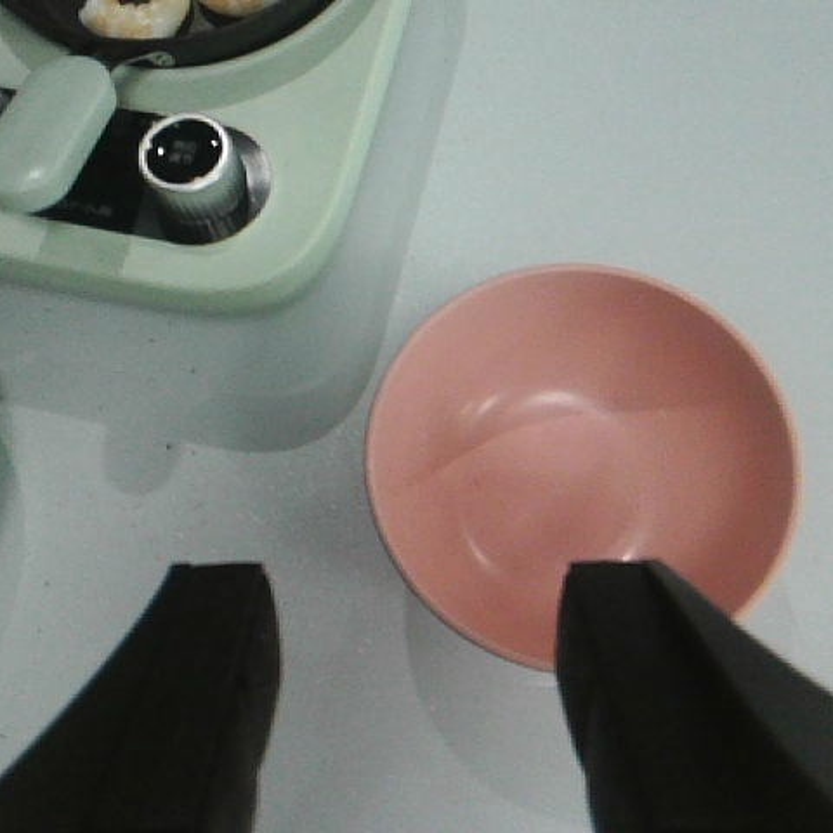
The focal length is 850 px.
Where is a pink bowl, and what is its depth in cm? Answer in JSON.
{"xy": [573, 415], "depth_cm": 30.7}
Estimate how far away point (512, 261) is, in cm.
36.0
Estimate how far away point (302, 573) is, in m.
0.319
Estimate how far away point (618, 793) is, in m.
0.084
